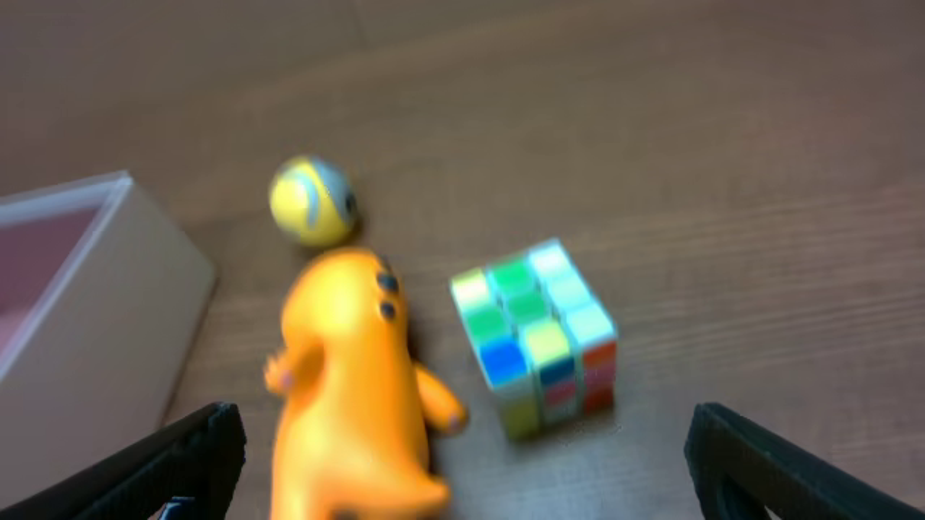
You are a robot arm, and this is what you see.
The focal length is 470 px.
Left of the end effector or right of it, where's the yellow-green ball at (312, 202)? left
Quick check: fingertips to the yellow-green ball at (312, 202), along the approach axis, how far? approx. 21.7 cm
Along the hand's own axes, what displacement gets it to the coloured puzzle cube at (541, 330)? right: 3.3 cm / down: 3.6 cm / forward: 9.2 cm
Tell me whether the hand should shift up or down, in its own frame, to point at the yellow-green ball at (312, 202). down
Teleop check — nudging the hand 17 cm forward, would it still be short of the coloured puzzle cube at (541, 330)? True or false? false
